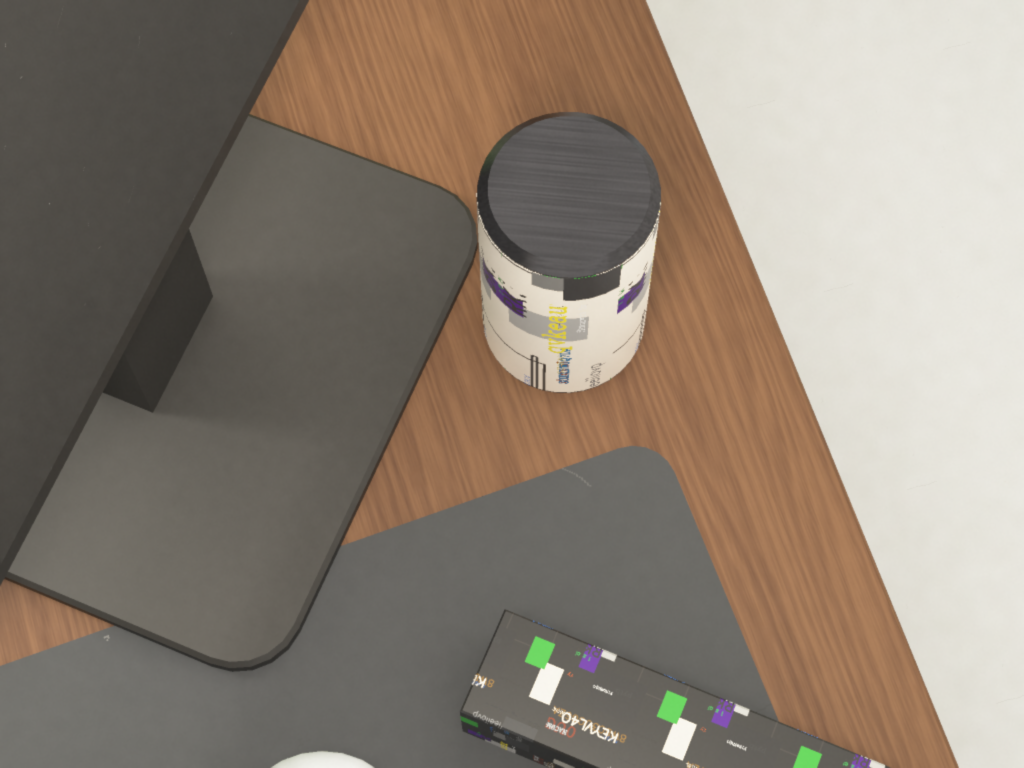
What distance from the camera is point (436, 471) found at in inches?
32.37

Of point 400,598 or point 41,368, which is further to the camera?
point 400,598

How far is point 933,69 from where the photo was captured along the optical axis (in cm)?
167.7

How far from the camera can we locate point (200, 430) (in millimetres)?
817

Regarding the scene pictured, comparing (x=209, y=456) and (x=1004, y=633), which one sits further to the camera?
(x=1004, y=633)

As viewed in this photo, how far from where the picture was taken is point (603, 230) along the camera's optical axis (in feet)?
2.380

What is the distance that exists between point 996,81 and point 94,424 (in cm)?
105.5

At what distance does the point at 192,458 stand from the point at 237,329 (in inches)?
2.25

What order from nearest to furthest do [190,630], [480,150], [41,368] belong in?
[41,368] → [190,630] → [480,150]

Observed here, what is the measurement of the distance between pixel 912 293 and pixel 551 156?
919 mm

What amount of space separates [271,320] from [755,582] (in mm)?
221

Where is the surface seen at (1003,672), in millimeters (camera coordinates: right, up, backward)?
(358, -210, -1496)

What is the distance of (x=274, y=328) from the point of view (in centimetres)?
83.3

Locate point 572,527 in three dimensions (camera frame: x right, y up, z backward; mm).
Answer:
(24, -57, -812)

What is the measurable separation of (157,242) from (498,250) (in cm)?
12.0

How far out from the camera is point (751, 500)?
817 mm

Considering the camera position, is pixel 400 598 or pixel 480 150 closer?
pixel 400 598

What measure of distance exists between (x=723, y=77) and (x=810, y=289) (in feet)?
0.651

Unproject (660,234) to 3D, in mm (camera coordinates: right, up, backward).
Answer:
(62, 62, -859)

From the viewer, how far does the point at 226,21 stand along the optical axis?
0.704m

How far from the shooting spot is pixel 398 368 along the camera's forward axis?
826 millimetres

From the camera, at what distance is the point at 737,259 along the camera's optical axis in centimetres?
85.5

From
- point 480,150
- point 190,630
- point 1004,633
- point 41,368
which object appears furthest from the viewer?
point 1004,633
